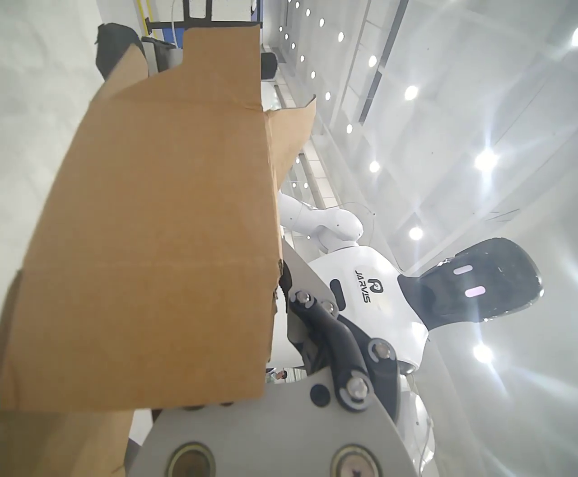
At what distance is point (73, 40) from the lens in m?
0.30

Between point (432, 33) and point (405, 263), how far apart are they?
13.537ft

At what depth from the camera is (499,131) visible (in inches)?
113.79

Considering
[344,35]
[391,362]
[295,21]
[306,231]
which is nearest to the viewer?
[391,362]

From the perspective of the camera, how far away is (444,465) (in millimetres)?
3626

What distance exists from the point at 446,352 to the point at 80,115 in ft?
17.25

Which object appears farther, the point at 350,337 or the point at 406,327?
the point at 406,327

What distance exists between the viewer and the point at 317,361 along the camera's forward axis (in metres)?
0.08

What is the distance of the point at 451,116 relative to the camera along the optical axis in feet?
11.32

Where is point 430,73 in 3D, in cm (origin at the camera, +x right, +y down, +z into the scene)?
(268.0, -293.8, 350.6)

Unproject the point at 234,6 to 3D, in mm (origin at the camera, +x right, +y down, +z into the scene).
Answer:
(-421, -2367, 1997)

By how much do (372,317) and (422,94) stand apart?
16.643ft

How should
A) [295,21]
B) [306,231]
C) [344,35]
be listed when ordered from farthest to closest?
[295,21] → [344,35] → [306,231]

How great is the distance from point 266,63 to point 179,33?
10.019ft

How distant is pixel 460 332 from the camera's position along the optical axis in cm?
344.4

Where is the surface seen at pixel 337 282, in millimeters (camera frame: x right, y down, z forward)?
(133, 86, 472)

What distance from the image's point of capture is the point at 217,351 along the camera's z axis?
5.6 cm

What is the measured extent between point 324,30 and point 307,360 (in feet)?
24.83

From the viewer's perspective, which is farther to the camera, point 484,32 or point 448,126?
point 448,126

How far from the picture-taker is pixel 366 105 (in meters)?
5.00

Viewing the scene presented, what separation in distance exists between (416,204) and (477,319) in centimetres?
460.1

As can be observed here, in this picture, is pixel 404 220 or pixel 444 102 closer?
pixel 444 102

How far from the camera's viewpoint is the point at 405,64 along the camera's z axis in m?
3.81
